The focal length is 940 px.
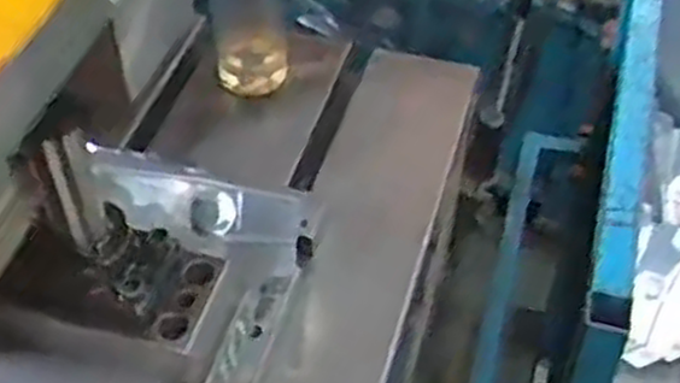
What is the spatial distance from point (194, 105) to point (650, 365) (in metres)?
0.688

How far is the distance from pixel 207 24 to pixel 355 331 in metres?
0.321

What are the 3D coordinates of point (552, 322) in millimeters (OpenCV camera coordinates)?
(428, 263, 1922)

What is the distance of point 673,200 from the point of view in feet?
4.464

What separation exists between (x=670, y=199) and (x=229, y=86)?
737mm

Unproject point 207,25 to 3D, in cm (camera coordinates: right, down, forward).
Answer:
(-12.6, -15.9, 88.8)

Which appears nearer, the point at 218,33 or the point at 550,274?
the point at 218,33

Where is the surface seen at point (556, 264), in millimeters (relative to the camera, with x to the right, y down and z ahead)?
(434, 146, 1909)

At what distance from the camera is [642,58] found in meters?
1.062

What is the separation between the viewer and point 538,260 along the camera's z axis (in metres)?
1.899

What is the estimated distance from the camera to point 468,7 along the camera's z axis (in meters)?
2.046

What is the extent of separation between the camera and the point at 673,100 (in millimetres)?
1435

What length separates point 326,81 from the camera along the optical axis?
0.947m

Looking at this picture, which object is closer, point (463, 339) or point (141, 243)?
point (141, 243)

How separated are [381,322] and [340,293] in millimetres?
45

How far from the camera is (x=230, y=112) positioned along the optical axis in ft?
3.143

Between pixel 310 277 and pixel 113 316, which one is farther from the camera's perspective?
pixel 310 277

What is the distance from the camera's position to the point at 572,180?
5.992 ft

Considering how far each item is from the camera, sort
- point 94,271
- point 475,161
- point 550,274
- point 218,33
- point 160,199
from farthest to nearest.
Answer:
point 550,274 → point 475,161 → point 218,33 → point 160,199 → point 94,271

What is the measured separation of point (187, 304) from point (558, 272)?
57.44 inches

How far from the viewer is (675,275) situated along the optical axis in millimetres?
1220

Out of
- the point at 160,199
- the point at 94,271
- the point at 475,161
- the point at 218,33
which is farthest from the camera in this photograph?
the point at 475,161

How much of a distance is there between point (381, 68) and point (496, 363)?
1.120 metres
